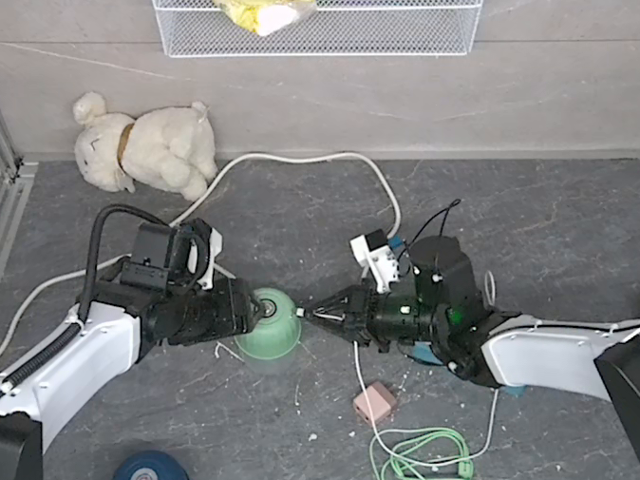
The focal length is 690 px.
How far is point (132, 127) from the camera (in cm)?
114.1
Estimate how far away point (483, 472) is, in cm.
88.3
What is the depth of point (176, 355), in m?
0.988
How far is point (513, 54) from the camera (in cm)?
110.5
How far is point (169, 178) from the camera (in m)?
1.096
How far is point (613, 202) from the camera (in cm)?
117.6
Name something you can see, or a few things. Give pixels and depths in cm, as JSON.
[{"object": "pink USB charger adapter", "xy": [376, 402], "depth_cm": 91.5}, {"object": "green USB cable", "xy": [427, 470], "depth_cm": 88.0}, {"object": "white plush teddy bear", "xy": [164, 147], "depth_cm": 111.0}]
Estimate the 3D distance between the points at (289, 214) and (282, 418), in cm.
35.5
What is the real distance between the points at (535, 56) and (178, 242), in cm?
67.5
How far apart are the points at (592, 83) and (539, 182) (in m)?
0.185
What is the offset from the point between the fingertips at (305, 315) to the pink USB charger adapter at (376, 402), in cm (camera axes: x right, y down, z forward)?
9.4, 11.9, 2.5
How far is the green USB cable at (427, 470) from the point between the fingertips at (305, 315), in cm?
25.0
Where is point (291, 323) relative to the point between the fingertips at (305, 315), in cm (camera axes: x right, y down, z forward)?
-1.8, 1.2, 0.4
